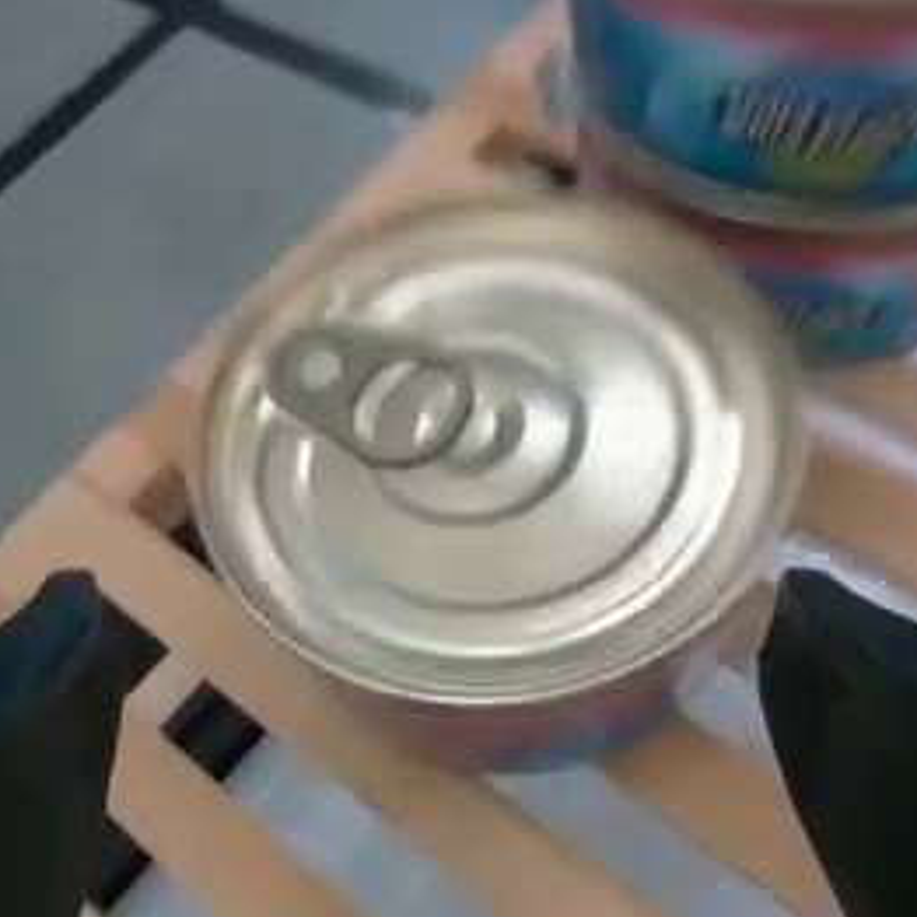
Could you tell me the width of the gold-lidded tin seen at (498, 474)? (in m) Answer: About 0.077 m.
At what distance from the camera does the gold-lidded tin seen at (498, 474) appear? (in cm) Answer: About 14.5 cm.
